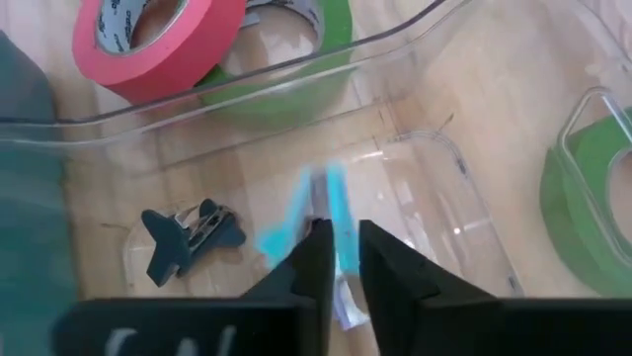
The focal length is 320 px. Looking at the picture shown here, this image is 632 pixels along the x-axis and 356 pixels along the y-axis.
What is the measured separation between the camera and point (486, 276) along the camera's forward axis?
0.628 feet

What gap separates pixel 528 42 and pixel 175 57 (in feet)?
0.783

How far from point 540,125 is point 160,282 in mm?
256

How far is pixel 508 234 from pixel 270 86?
0.552 feet

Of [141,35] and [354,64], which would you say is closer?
[354,64]

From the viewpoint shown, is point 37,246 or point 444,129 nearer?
point 37,246

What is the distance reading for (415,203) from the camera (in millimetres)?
203

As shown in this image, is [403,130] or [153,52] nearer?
[153,52]

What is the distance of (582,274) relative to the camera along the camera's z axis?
0.614 feet

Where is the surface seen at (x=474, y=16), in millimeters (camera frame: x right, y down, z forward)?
(116, -123, 235)

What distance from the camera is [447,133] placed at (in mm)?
214

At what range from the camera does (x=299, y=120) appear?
0.719 ft

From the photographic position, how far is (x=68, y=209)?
7.90 inches

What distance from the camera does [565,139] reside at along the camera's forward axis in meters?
0.208

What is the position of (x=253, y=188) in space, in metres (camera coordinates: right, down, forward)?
(-0.042, 0.004, 0.208)

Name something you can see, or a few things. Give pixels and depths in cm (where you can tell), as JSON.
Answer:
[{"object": "light-blue stapler remover", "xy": [331, 199]}, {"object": "dark teal stapler remover", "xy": [188, 242], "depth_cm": 15.7}]

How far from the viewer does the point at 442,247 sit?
19.6cm

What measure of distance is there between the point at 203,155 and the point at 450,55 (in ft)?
0.614
